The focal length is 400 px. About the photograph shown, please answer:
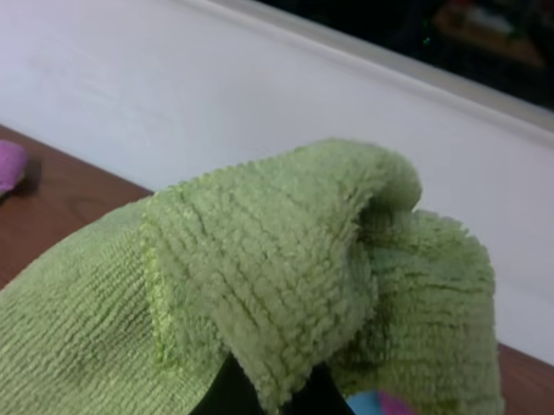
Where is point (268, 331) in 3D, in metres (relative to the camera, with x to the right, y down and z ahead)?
(-0.002, 0.022, 0.071)

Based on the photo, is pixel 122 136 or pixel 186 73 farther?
pixel 122 136

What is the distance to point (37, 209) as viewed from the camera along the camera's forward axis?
2.299 feet

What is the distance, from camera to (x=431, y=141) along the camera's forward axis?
0.599 m

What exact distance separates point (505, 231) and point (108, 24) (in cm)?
74.0

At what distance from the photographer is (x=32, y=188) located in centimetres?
73.3

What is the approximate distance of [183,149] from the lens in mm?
746

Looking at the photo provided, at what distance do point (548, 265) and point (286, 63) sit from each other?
535 millimetres

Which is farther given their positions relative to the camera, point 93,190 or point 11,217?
point 93,190

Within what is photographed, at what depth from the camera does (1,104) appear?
837 millimetres

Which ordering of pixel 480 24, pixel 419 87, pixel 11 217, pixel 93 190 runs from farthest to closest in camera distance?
pixel 93 190
pixel 11 217
pixel 480 24
pixel 419 87

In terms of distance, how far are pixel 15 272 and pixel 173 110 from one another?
0.368 metres

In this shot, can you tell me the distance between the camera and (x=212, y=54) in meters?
0.630

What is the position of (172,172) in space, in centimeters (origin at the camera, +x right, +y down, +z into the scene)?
(-20.9, -7.1, 78.6)

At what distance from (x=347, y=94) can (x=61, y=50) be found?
0.531 metres

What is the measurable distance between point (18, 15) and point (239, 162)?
482 mm

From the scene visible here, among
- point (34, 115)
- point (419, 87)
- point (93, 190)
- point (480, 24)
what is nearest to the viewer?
point (419, 87)

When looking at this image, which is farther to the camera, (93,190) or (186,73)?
(93,190)

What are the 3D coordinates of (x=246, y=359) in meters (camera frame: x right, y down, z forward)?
(-0.005, 0.027, 0.069)

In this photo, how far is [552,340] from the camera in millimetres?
723

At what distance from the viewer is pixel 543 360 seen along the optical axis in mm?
739

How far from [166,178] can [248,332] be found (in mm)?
765

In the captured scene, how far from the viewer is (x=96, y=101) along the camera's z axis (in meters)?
0.751
